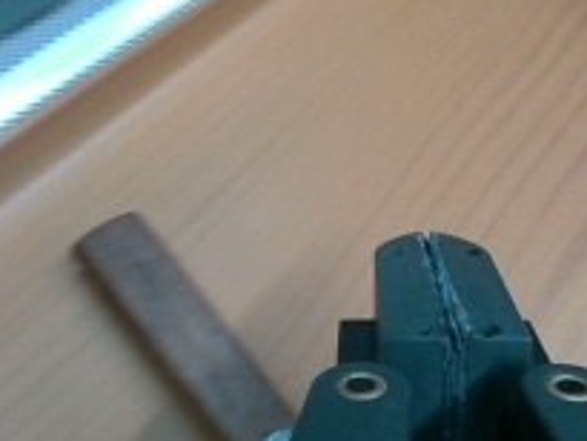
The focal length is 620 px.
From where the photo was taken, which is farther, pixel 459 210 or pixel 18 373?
pixel 459 210

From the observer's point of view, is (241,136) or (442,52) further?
(442,52)

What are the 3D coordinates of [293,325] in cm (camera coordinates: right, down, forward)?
(0.0, 2.4, 14.2)

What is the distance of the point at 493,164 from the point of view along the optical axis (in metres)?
0.180

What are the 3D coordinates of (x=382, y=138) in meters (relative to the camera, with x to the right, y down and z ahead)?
(0.026, -0.023, 0.178)

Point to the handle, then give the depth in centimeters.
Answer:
[181,333], 13.6 centimeters

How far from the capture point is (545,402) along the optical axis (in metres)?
0.064

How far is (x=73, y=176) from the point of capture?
15.6cm

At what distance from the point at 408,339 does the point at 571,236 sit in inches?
4.53

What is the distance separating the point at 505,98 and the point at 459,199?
4.8 cm

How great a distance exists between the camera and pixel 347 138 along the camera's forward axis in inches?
6.94

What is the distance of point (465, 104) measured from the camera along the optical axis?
0.631 ft

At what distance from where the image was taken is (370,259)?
0.155 metres

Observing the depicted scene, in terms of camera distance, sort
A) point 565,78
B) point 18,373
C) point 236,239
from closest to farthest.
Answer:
point 18,373, point 236,239, point 565,78

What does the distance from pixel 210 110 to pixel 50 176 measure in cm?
4.4

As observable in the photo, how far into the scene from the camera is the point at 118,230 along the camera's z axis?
147 mm

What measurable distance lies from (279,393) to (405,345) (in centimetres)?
6.4

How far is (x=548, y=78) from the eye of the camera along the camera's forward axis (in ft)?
0.677
